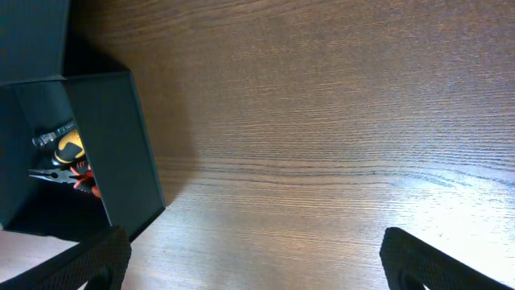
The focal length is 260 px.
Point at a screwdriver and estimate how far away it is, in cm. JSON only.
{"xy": [70, 151], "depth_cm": 32.3}
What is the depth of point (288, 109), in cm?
25.6
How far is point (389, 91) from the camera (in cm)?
22.5
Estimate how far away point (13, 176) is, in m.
0.349
